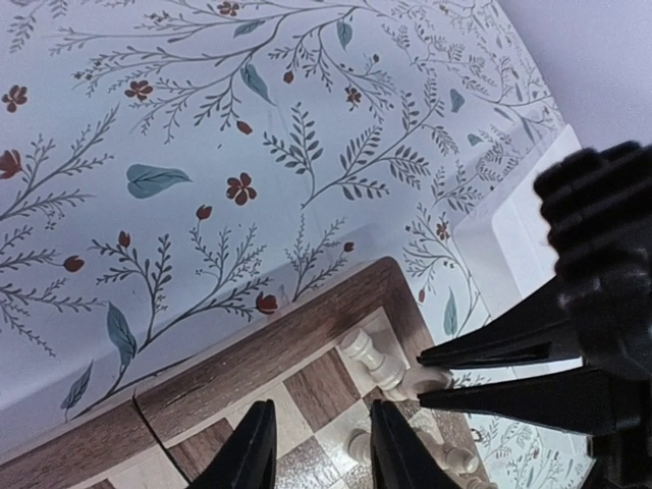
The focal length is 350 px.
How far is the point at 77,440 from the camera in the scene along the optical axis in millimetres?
97

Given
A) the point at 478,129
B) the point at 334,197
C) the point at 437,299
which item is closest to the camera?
the point at 334,197

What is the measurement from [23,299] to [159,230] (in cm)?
7.6

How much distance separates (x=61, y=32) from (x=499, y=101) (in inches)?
15.36

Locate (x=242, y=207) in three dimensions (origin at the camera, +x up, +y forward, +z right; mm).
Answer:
(17, 175, -41)

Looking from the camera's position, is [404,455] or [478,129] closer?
[404,455]

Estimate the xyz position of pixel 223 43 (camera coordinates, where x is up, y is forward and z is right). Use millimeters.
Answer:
(122, 187, -62)

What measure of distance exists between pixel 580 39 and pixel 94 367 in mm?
674

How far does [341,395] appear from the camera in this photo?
15.2cm

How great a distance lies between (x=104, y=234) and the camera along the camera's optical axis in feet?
0.461

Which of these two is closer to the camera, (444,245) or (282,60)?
(282,60)

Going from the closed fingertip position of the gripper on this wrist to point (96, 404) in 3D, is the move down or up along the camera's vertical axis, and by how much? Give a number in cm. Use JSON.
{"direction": "down", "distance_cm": 2.4}

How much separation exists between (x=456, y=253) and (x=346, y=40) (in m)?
0.180

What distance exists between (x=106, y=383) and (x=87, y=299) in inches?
1.56

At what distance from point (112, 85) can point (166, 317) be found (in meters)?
0.127

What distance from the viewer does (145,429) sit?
0.111 m

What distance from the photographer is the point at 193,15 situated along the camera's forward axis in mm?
181

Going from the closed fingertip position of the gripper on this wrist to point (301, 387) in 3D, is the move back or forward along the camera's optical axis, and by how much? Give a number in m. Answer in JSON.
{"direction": "forward", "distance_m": 0.050}

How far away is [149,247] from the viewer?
15.0 centimetres

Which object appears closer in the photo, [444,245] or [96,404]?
[96,404]

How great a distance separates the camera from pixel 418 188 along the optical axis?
9.19 inches

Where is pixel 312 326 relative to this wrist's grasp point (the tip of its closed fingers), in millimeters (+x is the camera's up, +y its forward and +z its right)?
(13, 59, -5)

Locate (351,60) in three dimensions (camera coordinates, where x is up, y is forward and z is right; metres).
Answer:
(0.131, 0.232, 0.021)

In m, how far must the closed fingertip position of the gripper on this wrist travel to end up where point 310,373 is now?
0.054

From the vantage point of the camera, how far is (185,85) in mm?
172

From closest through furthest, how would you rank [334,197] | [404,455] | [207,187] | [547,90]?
[404,455] < [207,187] < [334,197] < [547,90]

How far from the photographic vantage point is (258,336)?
5.55 inches
